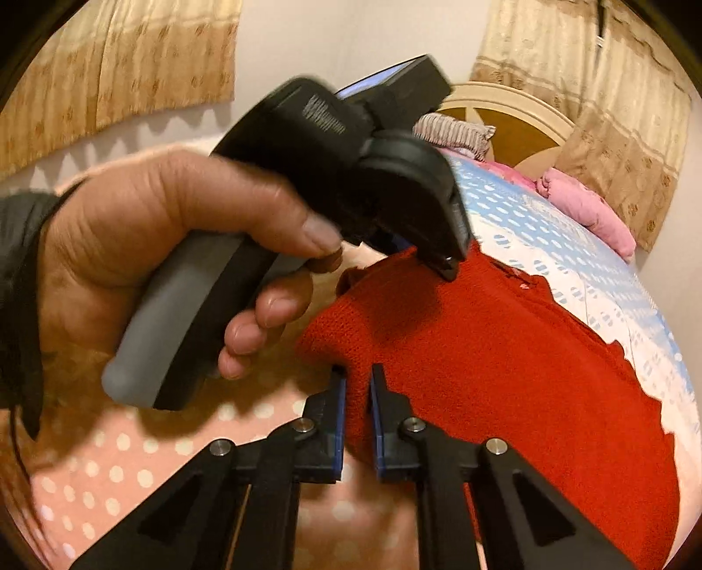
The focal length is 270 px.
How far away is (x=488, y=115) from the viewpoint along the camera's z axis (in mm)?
1204

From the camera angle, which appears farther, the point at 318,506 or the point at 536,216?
the point at 536,216

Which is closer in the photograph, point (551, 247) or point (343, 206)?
point (343, 206)

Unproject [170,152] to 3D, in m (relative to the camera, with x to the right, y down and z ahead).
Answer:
(-0.061, -0.050, 0.064)

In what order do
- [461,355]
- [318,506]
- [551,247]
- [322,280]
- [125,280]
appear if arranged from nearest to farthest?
[125,280]
[318,506]
[461,355]
[322,280]
[551,247]

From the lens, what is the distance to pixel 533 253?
35.7 centimetres

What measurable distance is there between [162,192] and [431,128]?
157.8cm

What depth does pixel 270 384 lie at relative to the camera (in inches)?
5.39

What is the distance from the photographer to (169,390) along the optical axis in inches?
3.25

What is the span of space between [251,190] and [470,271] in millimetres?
196

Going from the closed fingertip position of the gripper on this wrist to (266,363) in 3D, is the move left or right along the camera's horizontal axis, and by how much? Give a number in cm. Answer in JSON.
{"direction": "left", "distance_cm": 5.0}

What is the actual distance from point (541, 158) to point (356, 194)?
171.8cm

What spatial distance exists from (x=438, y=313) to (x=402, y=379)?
55 millimetres

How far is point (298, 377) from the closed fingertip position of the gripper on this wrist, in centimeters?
3.5

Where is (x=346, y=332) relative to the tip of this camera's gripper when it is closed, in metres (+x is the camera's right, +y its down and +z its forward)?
(-0.004, -0.023, -0.004)

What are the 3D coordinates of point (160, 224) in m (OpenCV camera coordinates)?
(-0.061, -0.025, 0.068)

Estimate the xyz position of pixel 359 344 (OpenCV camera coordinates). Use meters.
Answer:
(0.003, 0.020, 0.126)

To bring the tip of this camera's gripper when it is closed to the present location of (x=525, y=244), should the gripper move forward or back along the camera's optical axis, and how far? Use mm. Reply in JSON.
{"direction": "forward", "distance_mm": 258}

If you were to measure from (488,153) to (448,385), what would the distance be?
67.28 inches

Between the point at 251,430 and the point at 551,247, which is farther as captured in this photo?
the point at 551,247

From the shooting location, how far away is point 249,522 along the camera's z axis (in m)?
0.040

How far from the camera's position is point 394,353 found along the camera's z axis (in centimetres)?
14.1

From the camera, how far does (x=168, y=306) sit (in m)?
0.078

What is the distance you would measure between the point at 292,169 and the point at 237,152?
0.83 inches

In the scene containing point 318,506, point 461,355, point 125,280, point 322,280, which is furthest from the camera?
point 322,280

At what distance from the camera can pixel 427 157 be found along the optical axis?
0.264ft

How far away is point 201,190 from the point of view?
0.069 m
